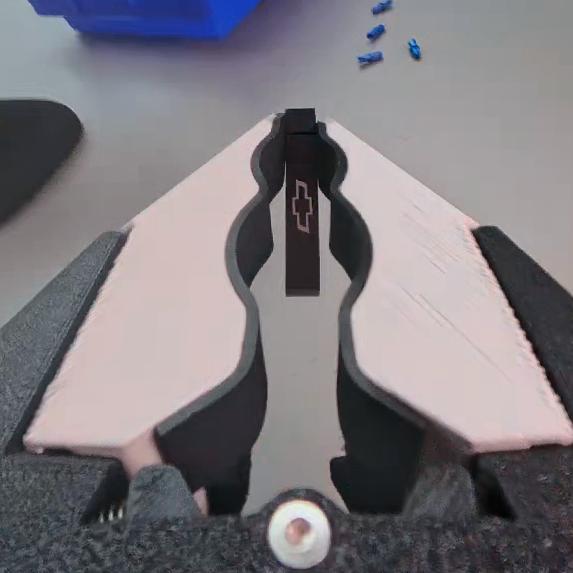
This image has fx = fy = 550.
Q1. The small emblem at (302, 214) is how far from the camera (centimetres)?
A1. Around 12.5 cm.

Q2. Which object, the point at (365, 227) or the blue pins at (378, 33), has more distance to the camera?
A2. The blue pins at (378, 33) is more distant.

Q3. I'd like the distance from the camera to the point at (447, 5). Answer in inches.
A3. Looks like 13.7 in.

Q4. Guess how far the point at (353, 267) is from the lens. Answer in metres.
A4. Depth: 0.109 m.

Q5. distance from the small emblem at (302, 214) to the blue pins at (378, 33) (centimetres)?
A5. Roughly 27.6 cm in a straight line.

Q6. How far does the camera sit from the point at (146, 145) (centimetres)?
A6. Looks like 34.6 cm.

